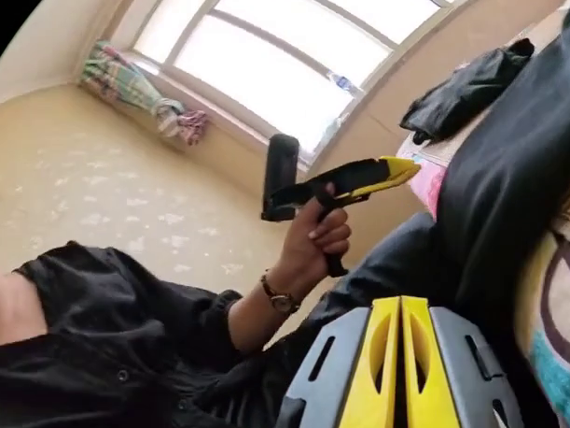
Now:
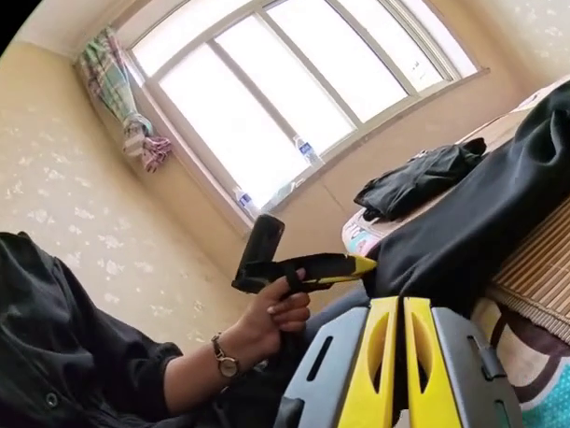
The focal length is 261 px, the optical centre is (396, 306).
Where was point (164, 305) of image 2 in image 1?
[233, 263]
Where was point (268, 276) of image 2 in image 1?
moved
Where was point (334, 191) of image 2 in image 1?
[381, 118]
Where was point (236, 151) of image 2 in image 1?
[273, 103]
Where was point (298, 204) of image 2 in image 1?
[347, 138]
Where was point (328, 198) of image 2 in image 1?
[377, 127]
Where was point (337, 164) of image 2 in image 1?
[379, 91]
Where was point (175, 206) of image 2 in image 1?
[226, 170]
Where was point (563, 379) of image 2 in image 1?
out of view
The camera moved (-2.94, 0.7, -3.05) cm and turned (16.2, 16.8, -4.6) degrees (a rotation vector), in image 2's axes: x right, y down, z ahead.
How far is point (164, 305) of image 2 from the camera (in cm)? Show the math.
Same point in image 1: (233, 263)
Lens distortion: too large to triangulate
Depth by eye ~ 79.0 cm
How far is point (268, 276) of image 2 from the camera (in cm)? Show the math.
Same point in image 1: it moved, so can't triangulate
Depth by eye ~ 32.6 cm
